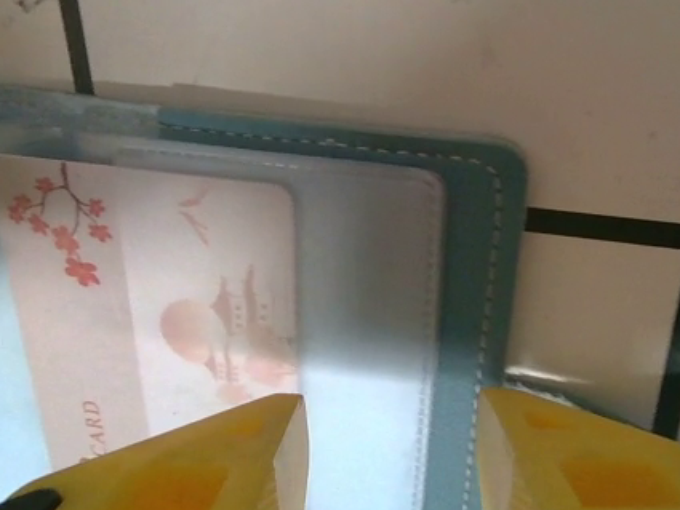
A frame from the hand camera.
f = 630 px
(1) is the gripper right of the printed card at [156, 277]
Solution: Yes
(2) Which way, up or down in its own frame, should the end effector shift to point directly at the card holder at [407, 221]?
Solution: Up
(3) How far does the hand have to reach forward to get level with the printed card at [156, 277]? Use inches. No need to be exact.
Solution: Roughly 1 in
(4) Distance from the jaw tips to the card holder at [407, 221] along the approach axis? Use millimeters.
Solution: Roughly 18 mm
